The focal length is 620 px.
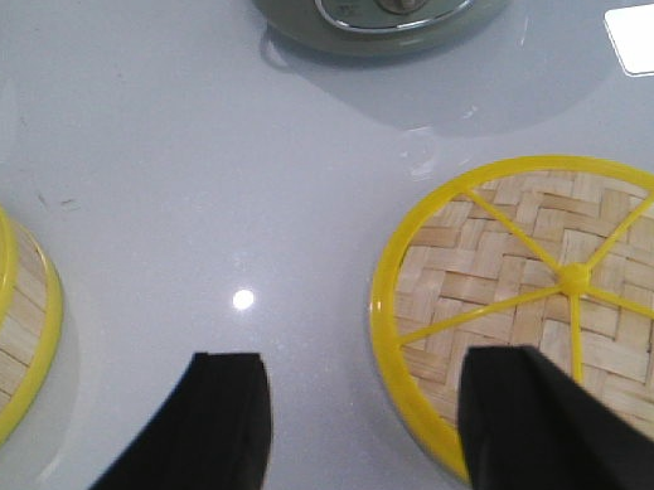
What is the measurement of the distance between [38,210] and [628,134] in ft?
1.422

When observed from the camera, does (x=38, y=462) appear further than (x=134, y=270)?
No

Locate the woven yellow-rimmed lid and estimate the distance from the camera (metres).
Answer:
(573, 305), 0.326 metres

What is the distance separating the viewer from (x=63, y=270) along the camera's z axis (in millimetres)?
441

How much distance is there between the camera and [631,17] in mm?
493

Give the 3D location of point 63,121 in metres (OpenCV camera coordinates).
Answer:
(-0.220, -0.103, 0.528)

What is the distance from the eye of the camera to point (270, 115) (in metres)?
0.495

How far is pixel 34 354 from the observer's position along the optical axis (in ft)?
1.265

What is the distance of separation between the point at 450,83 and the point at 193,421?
438mm

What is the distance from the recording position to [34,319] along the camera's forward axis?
387mm

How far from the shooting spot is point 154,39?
0.571 m

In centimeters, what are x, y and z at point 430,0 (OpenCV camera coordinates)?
(7.3, -17.2, 43.1)

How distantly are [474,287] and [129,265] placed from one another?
0.236 m

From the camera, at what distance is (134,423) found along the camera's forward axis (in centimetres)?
37.1

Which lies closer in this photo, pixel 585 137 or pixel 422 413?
pixel 422 413

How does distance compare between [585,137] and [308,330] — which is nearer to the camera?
[308,330]

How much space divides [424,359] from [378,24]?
0.805ft

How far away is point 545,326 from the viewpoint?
12.77 inches
